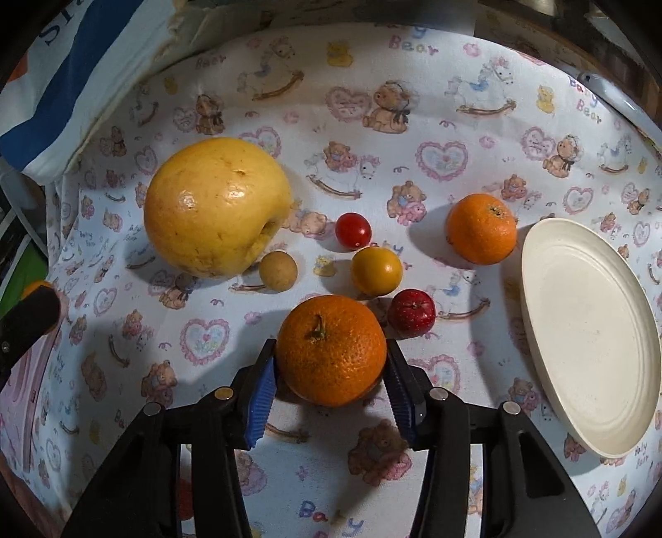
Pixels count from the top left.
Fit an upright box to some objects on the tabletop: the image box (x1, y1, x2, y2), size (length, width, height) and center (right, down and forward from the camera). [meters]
- yellow cherry tomato: [350, 246, 403, 297], [0.026, 0.023, 0.025], [0.025, 0.005, 0.141] m
- brown longan: [259, 251, 298, 292], [0.021, 0.018, 0.020], [-0.031, 0.003, 0.151] m

